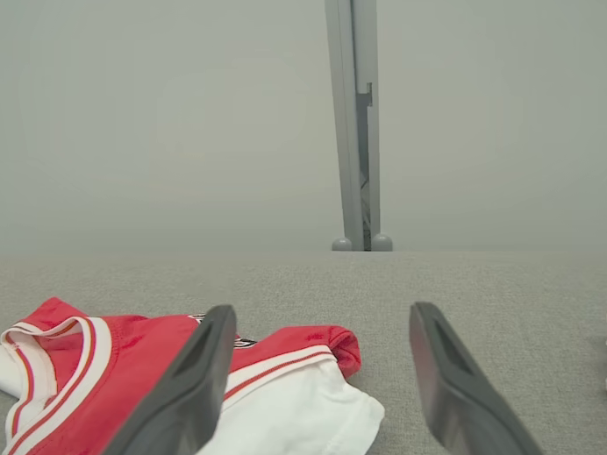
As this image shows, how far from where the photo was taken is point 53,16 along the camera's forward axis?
2.410 ft

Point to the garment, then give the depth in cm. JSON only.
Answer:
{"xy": [107, 394], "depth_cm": 25.3}

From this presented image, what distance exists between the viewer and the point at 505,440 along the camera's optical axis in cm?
6.4

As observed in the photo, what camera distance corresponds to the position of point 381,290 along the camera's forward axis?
0.41m

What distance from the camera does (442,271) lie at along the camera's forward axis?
0.43m

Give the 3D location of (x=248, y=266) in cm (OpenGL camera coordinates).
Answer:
(-6.2, -4.4, -48.3)

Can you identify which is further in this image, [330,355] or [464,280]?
[464,280]

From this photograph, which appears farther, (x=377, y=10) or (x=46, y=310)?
(x=377, y=10)

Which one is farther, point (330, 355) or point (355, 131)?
point (355, 131)

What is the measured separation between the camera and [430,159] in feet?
2.38

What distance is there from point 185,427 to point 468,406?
0.164 ft

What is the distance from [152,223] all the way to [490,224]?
0.64 m

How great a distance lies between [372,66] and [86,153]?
0.54 metres

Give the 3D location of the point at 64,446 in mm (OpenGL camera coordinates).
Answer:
(-133, -121, -229)

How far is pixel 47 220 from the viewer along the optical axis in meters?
0.92

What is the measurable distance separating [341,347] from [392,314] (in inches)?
3.90

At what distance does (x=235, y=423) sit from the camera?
0.21m

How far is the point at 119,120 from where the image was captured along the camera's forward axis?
2.594 ft
